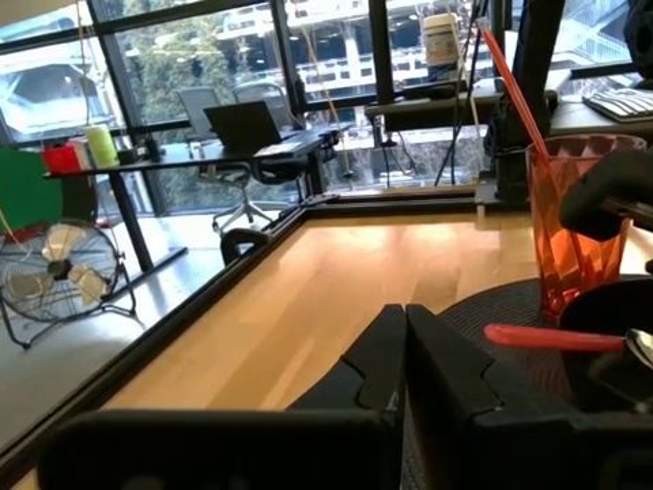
Need depth of the surface at <442, 219> from the camera.
(a) 1.11 m
(b) 0.70 m
Answer:
b
Need depth of the surface at <26, 110> from the camera.
(a) 7.93 m
(b) 4.03 m
Answer:
b
Need depth of the surface at <599, 27> from the camera.
(a) 5.37 m
(b) 10.61 m
(c) 2.72 m
(d) 20.96 m
Answer:
c
Need depth of the surface at <591, 30> from the camera.
(a) 1.37 m
(b) 2.74 m
Answer:
b
Need depth of the surface at <26, 389> from the camera.
(a) 2.02 m
(b) 8.16 m
(c) 1.01 m
(d) 4.06 m
Answer:
a
